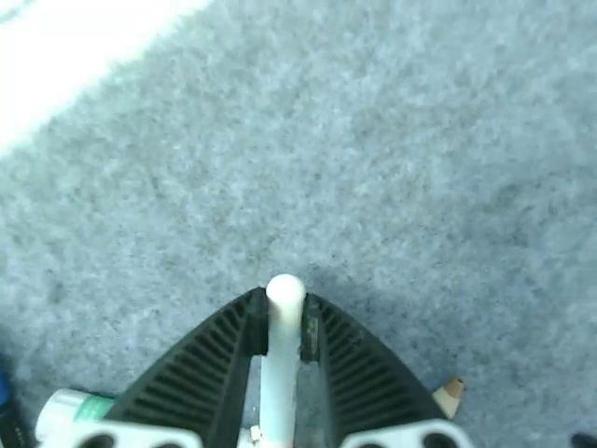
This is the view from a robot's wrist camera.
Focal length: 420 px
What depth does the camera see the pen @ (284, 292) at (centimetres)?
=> ~12.2 centimetres
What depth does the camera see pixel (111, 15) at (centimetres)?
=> ~12.4 centimetres
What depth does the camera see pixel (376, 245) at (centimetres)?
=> ~14.2 centimetres
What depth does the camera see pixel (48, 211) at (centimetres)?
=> ~14.6 centimetres
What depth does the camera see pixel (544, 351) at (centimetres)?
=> ~15.2 centimetres
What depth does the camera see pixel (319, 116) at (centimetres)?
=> ~12.9 centimetres
